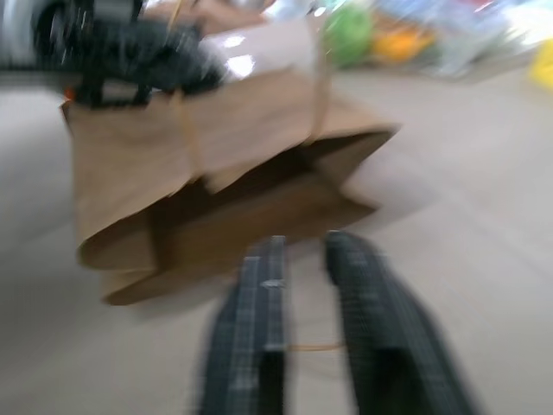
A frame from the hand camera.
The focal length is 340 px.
How far does the spot at pixel x=352, y=46 lie from the point of view of this shot? In mm, please. Answer: Roughly 441 mm.
What's the distance to the spot at pixel x=36, y=56 from the camera position? In mm, please. Answer: About 173 mm from the camera.
Is the spot at pixel x=492, y=31 nearer the camera than the spot at pixel x=92, y=50 is? (yes/no) Answer: No.
Would you say the spot at pixel x=467, y=244 sits under 100 mm away from the camera? (yes/no) Answer: No.
What's the distance from my viewpoint to the spot at pixel x=477, y=32? In mm, please. Answer: Roughly 392 mm.
How far does the camera sit from the spot at pixel x=407, y=22? In mm, please. Answer: Around 419 mm.
